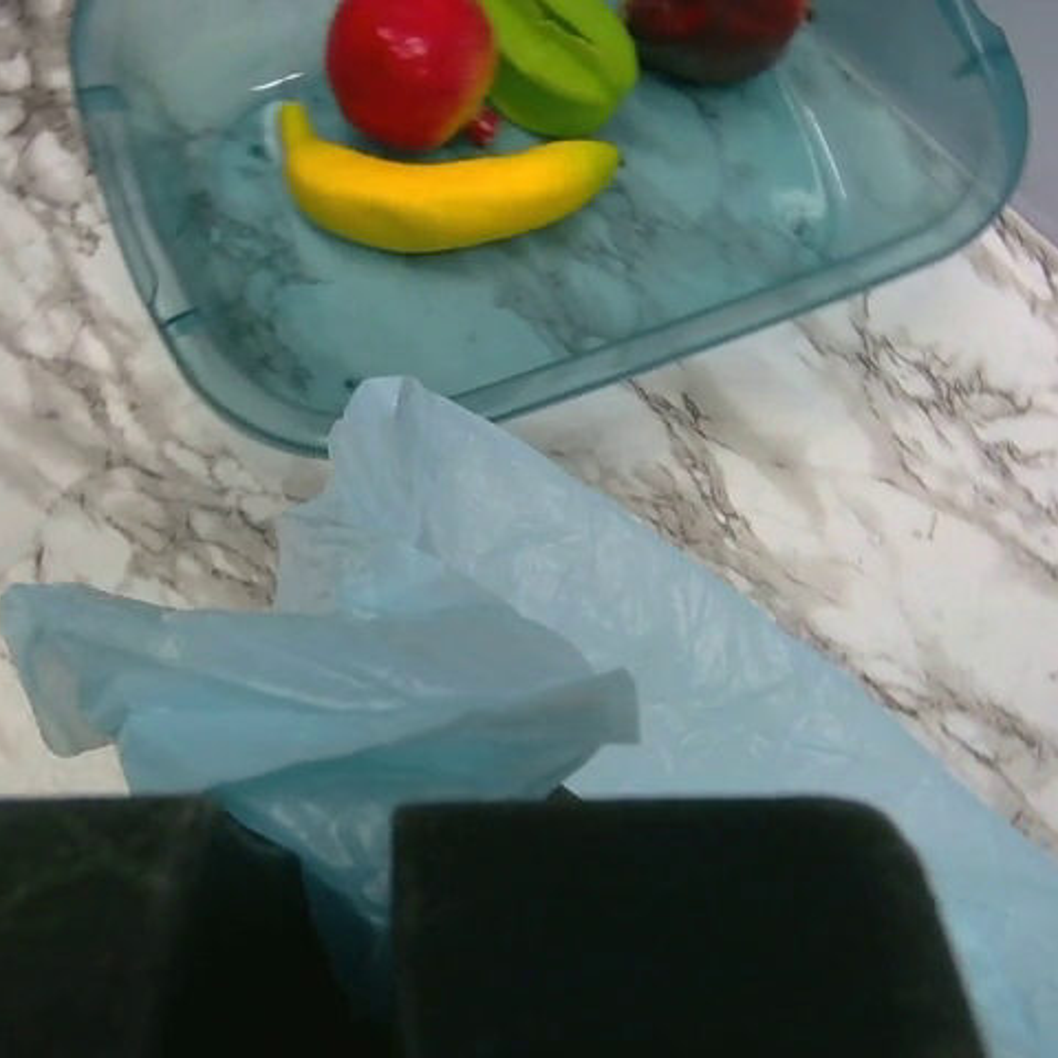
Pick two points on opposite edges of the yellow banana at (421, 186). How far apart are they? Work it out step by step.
Physical size ≈ 13.4 cm
Endpoints: (285, 169), (578, 207)
Size in the image = √((578 − 285)² + (207 − 169)²) = 295 px
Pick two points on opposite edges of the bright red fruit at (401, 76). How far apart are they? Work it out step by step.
Physical size ≈ 7.2 cm
Endpoints: (329, 76), (494, 76)
Size in the image = 494 − 329 = 165 px
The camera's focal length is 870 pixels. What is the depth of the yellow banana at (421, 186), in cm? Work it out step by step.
Distance = focal length × physical size ÷ size in the image = 870 × 13.4 ÷ 295 = 39.5 cm
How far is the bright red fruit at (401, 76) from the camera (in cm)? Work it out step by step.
Distance = focal length × physical size ÷ size in the image = 870 × 7.2 ÷ 165 = 38.0 cm
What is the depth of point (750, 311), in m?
0.326
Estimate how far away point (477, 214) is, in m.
0.380
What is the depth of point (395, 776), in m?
0.085
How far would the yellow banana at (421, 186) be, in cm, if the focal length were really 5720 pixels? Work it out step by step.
Distance = focal length × physical size ÷ size in the image = 5720 × 13.4 ÷ 295 = 259.8 cm
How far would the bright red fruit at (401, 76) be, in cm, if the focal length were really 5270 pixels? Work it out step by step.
Distance = focal length × physical size ÷ size in the image = 5270 × 7.2 ÷ 165 = 230.0 cm
